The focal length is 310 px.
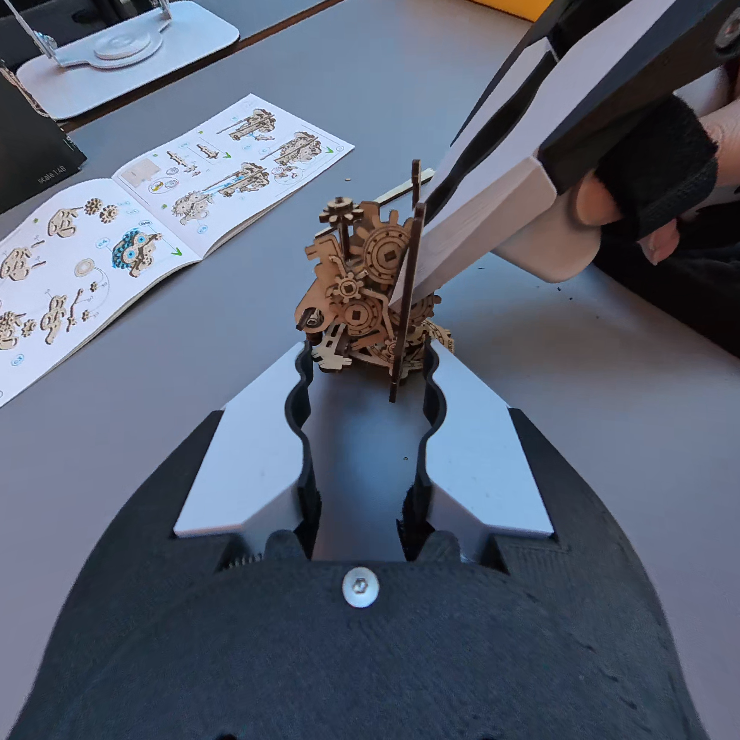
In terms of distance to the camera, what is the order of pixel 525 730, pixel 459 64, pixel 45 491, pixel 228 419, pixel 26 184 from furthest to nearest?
pixel 459 64
pixel 26 184
pixel 45 491
pixel 228 419
pixel 525 730

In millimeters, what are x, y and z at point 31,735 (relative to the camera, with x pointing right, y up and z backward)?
(-43, -47, -40)

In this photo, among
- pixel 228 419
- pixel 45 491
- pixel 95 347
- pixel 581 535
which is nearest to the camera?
pixel 581 535

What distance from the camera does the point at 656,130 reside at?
82mm

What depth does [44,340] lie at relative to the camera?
0.650ft

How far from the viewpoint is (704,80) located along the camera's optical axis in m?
0.097

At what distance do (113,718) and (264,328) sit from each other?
17.0cm

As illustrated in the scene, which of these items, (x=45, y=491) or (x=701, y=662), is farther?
(x=45, y=491)

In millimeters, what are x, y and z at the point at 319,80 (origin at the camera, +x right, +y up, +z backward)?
(-48, 280, -303)

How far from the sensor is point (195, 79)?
0.324 meters

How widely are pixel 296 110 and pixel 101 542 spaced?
1.149ft

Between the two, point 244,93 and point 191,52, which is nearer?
point 244,93

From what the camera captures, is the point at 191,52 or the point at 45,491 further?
the point at 191,52

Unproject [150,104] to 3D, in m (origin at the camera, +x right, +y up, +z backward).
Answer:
(-0.218, 0.264, -0.311)

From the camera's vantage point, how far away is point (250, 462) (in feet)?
0.251

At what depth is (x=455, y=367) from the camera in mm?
110

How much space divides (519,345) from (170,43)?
505mm

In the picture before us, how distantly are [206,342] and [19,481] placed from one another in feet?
0.381

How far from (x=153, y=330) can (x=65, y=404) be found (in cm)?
6.2

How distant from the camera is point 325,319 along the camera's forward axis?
13.1 cm

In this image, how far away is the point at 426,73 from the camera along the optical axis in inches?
11.55

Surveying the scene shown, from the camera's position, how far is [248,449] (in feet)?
0.261

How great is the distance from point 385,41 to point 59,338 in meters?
0.406
